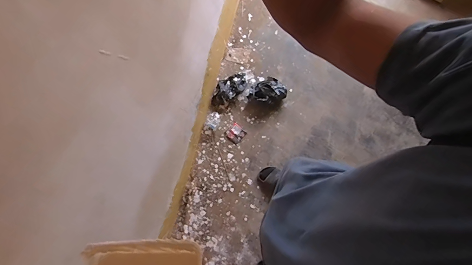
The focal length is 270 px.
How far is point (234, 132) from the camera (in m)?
1.474
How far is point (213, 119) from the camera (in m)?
1.457
